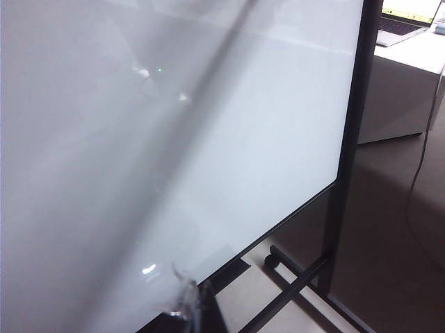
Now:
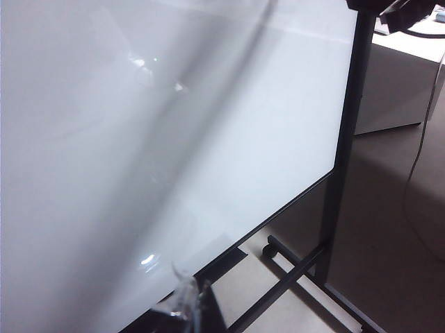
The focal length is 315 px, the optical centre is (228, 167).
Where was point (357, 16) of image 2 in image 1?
[359, 28]
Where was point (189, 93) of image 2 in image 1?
[192, 103]
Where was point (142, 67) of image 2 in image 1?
[147, 78]
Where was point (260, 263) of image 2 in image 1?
[263, 274]
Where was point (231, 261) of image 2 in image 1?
[233, 272]
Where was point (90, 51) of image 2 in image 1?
[96, 63]
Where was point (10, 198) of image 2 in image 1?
[13, 208]
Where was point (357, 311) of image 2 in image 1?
[360, 323]
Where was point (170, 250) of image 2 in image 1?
[172, 261]
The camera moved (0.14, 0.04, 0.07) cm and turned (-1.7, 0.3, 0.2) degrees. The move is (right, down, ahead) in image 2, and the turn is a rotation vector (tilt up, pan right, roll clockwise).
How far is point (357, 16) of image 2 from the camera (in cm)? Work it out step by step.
Match in image 1: (359, 28)
Lens distortion: small
Corrected for the turn = (359, 28) rotated by (1.7, -0.3, -0.2) degrees = (358, 17)
Disparity in x = 358 - 357 = 1 px, too small to triangulate
Depth ≈ 53.5 cm
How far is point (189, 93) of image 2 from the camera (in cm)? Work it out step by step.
Match in image 1: (192, 103)
Lens distortion: small
Corrected for the turn = (192, 103) rotated by (1.7, -0.3, -0.2) degrees = (190, 93)
Disparity in x = 190 - 189 = 1 px, too small to triangulate
Depth ≈ 39.4 cm
